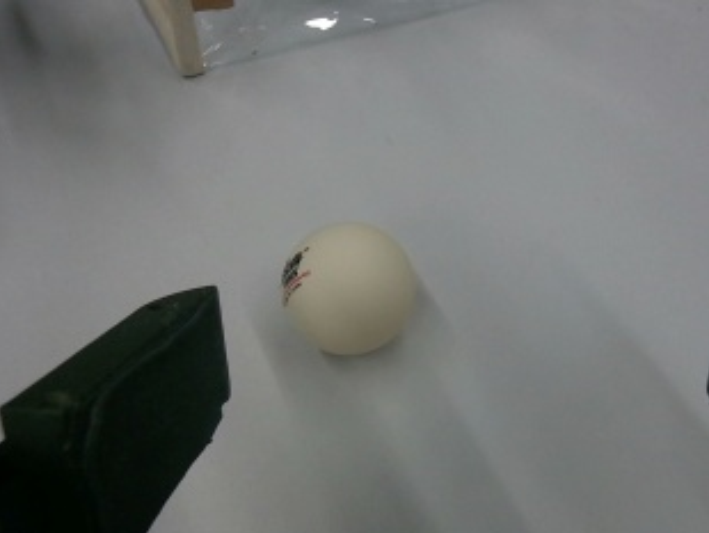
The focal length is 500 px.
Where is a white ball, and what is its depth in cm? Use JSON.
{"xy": [348, 282], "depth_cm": 13.2}
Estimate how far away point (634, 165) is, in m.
0.214
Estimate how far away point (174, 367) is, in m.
0.071
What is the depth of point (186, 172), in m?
0.195
